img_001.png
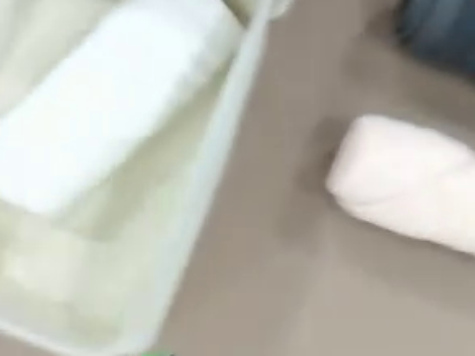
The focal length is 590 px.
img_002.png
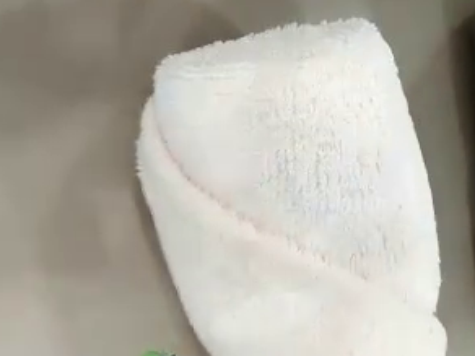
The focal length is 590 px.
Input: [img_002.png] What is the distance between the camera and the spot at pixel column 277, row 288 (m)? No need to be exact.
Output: 0.15 m
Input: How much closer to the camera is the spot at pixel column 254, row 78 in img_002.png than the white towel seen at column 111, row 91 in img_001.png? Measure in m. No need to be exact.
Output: 0.26 m
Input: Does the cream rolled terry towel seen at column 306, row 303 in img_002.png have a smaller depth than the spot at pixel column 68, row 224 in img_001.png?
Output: yes
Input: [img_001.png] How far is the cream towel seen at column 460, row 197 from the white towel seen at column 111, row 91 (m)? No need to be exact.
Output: 0.26 m
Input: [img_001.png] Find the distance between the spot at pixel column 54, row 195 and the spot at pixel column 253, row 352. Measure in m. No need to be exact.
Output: 0.19 m
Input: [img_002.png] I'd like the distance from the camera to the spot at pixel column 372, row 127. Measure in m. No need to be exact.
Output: 0.15 m
